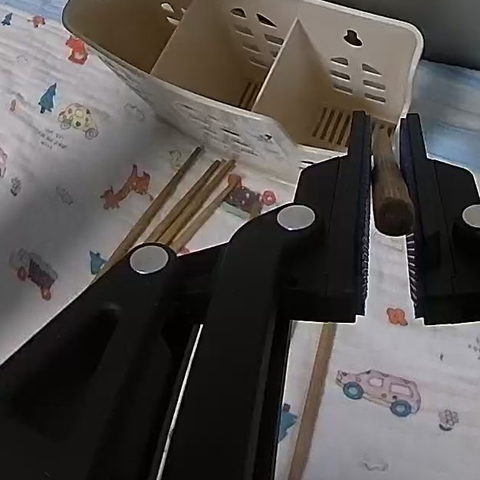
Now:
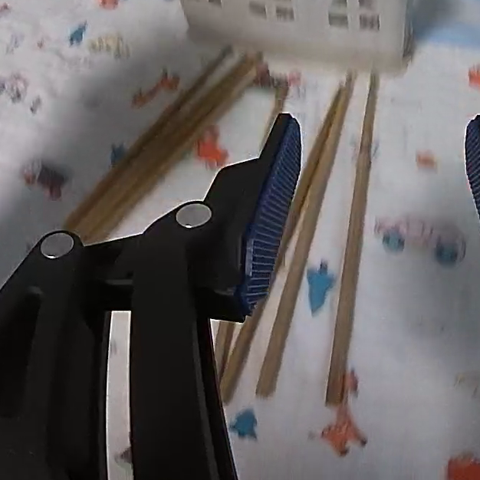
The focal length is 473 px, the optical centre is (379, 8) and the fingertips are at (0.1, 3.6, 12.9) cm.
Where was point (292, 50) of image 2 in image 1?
[265, 171]
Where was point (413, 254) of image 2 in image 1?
[370, 403]
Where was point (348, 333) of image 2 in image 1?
[304, 463]
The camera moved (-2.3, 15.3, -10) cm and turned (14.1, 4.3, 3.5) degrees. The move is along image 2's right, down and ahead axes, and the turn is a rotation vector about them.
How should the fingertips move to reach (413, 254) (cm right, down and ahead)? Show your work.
In image 1: (370, 403)
Lens distortion: too large to triangulate
Depth ≈ 25.4 cm
Right of the camera ≈ 2.1 cm
Down from the camera ≈ 14.6 cm
Offset = (right, down, depth) - fingertips = (2.1, 14.6, 25.4) - (0.1, 3.6, 12.9) = (2.0, 11.0, 12.5) cm
Would the fingertips close on that exact spot? no
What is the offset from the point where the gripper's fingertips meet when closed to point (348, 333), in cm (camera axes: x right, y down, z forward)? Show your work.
In image 1: (304, 463)
Lens distortion: too large to triangulate
Depth ≈ 21.4 cm
Right of the camera ≈ -1.6 cm
Down from the camera ≈ 17.8 cm
Offset = (right, down, depth) - fingertips = (-1.6, 17.8, 21.4) - (0.1, 3.6, 12.9) = (-1.7, 14.2, 8.5) cm
Would the fingertips close on that exact spot? no
